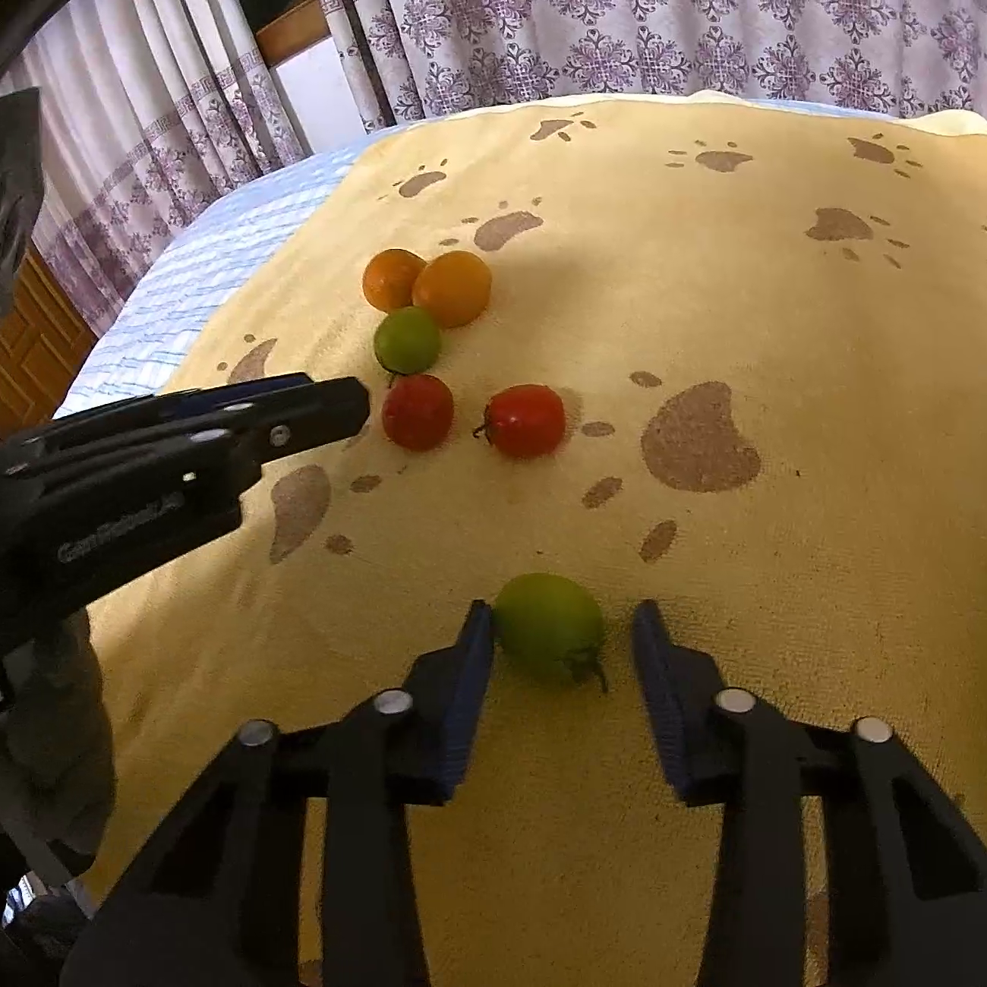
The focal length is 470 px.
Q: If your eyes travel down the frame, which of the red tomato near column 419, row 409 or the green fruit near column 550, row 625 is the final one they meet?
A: The green fruit
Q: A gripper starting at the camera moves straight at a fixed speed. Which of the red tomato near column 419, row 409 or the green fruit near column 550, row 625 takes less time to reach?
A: The green fruit
